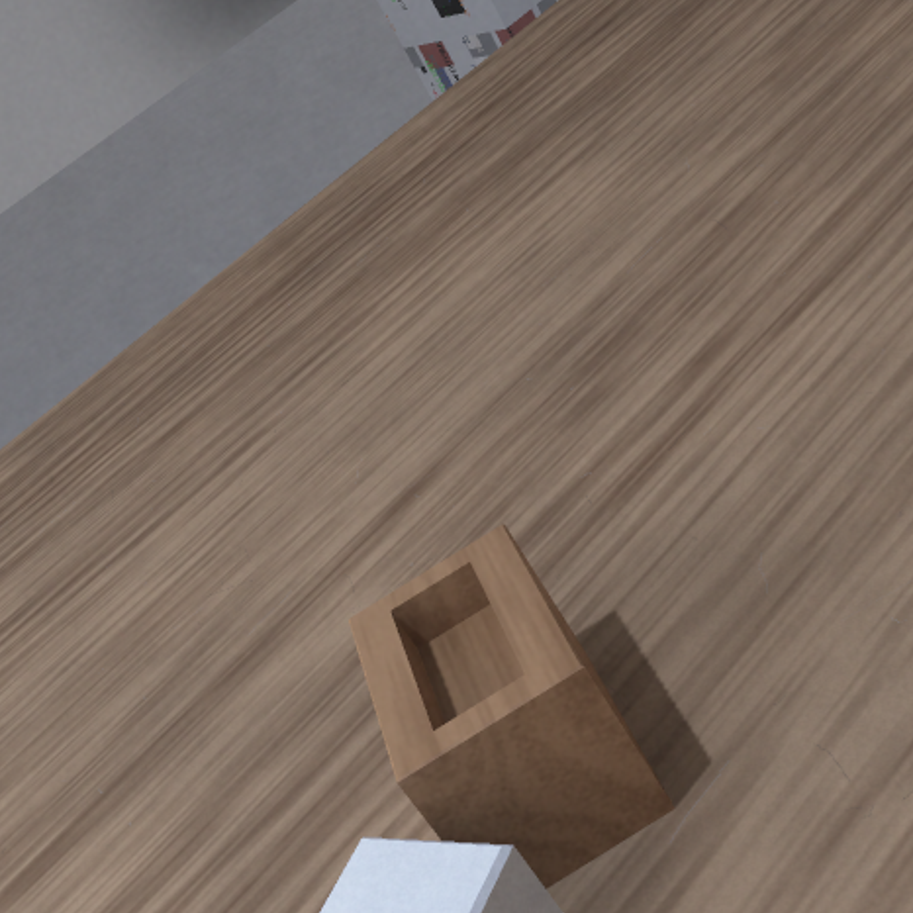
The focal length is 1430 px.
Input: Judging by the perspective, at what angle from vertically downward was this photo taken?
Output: 63°
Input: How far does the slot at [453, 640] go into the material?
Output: 0.012 m
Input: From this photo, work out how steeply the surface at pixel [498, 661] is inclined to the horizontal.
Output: 0°
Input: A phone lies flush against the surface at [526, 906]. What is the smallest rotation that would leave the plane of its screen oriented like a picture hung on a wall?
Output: 0°
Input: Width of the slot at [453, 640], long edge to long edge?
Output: 0.020 m
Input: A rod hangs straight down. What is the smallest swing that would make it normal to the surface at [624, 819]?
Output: 90°
